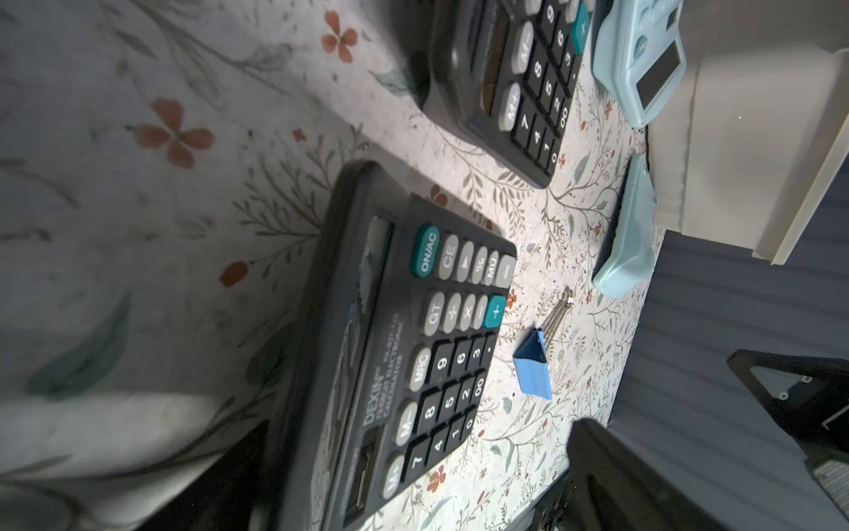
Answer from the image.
Q1. What side-to-side motion aligns the claw with the light blue calculator @ x=638, y=59? (in inches)
A1. right 5.8

Q2. What move in the plane perpendicular to the gripper's axis makes the tool tip face the black calculator @ x=411, y=273 head-on? (in inches)
A2. left 0.2, then up 1.6

Q3. Measured only along the gripper's pointing direction, how far away from the fingertips is the black calculator @ x=411, y=273? (in inches) Just the number.
A3. 0.9

